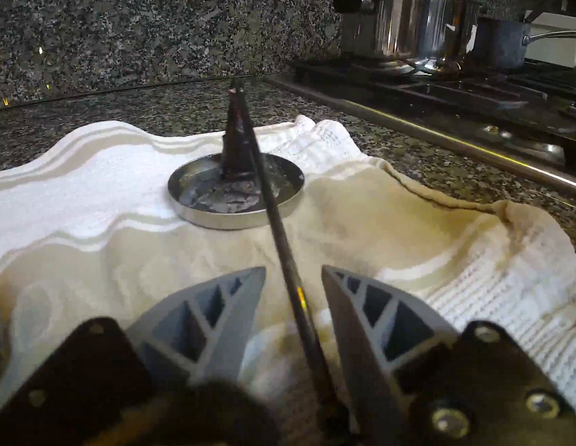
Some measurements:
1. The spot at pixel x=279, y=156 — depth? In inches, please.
9.0 in
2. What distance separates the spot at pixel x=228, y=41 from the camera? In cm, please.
50.6 cm
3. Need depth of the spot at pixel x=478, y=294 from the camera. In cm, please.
13.0 cm
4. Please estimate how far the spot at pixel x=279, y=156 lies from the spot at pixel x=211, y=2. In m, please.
0.393 m
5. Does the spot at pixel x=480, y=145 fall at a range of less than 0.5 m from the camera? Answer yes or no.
yes
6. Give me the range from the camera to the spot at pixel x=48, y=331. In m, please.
0.111 m
